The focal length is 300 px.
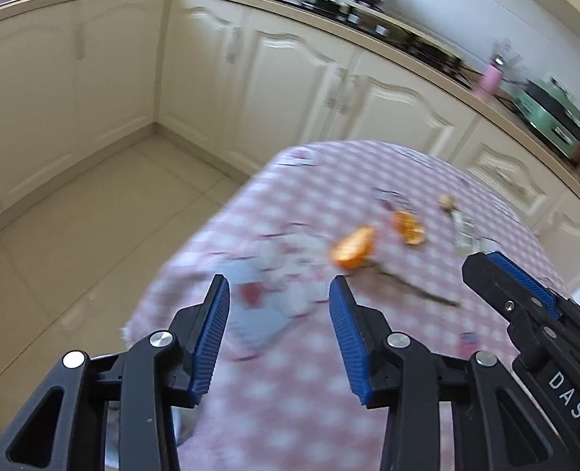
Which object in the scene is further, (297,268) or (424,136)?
(424,136)

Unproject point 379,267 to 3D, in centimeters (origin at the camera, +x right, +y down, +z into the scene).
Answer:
(8.1, 3.0, 26.6)

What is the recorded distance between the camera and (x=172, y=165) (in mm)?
1290

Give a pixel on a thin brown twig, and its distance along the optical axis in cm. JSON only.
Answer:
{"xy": [414, 288], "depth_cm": 26.3}

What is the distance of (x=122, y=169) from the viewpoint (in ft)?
3.85

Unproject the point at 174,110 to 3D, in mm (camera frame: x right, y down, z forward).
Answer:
(-534, -570, 1238)

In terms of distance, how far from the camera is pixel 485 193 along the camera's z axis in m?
0.45

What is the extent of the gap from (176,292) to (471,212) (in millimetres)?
399

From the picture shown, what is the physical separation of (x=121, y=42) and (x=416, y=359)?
4.152 ft

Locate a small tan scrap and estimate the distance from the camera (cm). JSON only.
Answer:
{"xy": [447, 200], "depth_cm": 36.0}

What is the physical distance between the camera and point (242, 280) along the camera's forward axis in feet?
0.70

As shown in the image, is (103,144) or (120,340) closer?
(120,340)

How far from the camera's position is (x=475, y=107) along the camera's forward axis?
695mm

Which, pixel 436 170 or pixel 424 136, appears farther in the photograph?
pixel 424 136

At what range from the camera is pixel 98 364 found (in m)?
0.07

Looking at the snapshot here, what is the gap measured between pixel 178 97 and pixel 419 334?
132.4cm

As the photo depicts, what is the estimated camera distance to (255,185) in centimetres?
29.3

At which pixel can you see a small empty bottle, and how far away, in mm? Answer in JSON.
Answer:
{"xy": [467, 234], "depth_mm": 326}

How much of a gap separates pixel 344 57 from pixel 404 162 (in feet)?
1.88

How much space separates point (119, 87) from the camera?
3.240 feet
